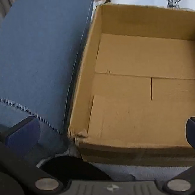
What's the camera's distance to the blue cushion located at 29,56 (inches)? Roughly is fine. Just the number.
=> 16
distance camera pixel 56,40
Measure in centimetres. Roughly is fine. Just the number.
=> 44
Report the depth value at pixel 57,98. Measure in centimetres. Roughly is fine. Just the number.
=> 41
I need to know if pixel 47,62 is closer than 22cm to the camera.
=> no
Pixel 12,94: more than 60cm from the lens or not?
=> no
